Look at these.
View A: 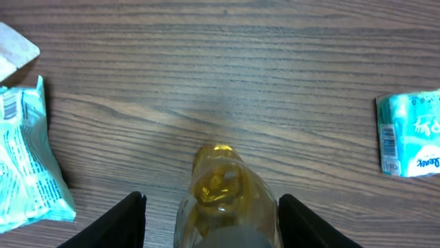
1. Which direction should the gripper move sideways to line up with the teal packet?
Right
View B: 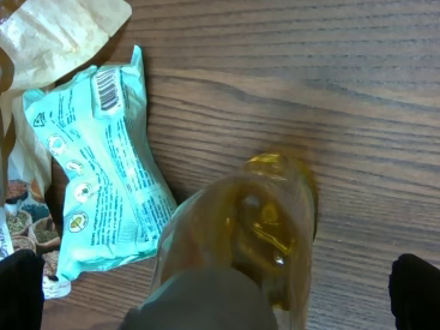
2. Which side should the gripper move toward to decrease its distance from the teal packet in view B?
Left
